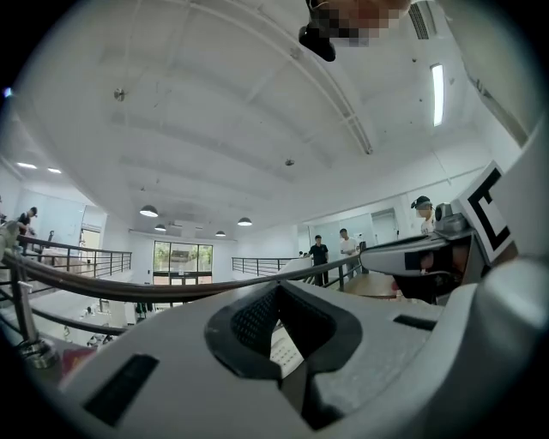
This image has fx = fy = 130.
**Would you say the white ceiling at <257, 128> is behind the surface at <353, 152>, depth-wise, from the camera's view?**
No

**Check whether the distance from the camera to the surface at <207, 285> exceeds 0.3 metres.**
Yes

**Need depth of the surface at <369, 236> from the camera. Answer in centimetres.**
434.8 centimetres

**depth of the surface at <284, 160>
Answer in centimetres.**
362.7 centimetres

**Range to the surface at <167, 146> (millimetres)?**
2525 millimetres

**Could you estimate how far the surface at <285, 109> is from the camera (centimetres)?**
208.4 centimetres

